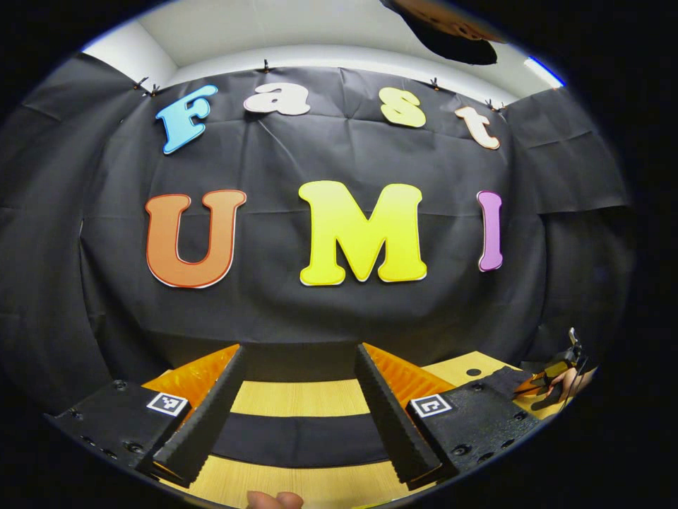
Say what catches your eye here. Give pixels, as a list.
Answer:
- dark band [298, 439]

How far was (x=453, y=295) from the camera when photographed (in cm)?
65.4

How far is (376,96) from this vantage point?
0.622 m

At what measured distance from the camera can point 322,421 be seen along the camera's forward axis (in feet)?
1.348

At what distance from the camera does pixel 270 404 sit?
472 mm

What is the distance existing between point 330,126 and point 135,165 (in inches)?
25.94

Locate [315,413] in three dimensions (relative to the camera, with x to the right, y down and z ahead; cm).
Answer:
(-4.3, 47.1, 45.4)

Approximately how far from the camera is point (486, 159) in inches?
27.21

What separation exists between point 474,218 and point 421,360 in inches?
22.56

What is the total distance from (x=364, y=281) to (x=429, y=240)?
0.246m

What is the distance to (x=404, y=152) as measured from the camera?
63.1cm

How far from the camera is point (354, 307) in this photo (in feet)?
1.904

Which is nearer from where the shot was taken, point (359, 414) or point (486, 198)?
point (359, 414)

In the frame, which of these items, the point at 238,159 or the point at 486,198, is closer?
the point at 238,159

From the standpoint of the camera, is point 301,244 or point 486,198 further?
point 486,198

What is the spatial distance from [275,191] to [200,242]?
0.823 feet

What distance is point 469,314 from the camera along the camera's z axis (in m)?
0.690

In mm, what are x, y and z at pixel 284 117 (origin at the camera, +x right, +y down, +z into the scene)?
(-154, -493, 579)
